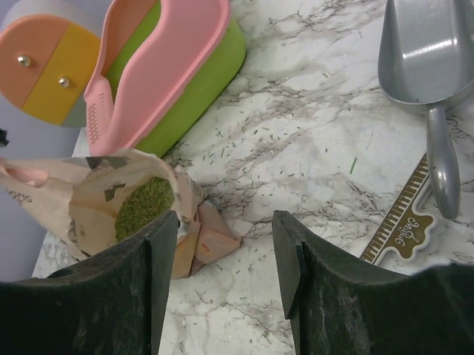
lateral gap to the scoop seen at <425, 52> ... right: 20.1 cm
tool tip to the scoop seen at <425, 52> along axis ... 20.1 cm
